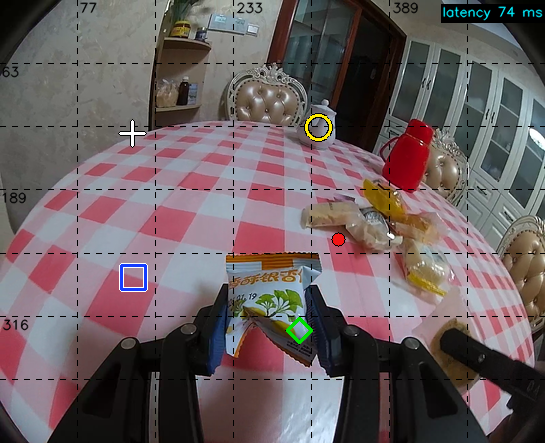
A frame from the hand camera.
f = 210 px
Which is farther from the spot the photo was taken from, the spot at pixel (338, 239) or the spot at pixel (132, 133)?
The spot at pixel (132, 133)

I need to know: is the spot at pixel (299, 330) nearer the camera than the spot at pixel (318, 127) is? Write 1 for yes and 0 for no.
1

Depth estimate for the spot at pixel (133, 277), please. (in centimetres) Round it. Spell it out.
Sixteen centimetres

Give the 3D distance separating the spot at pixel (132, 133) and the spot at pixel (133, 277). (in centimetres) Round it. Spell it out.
Eighty-five centimetres

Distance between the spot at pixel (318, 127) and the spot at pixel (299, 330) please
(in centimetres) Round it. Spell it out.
Sixty-one centimetres

